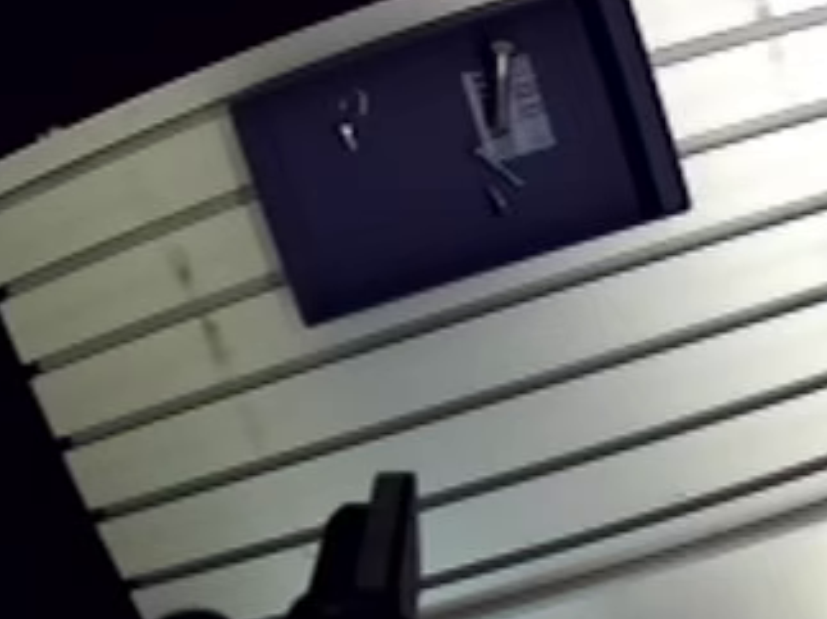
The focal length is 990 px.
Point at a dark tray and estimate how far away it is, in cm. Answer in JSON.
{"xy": [387, 221], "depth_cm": 51.5}
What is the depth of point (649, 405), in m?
0.55
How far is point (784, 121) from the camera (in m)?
0.51
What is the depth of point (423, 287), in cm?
51.7
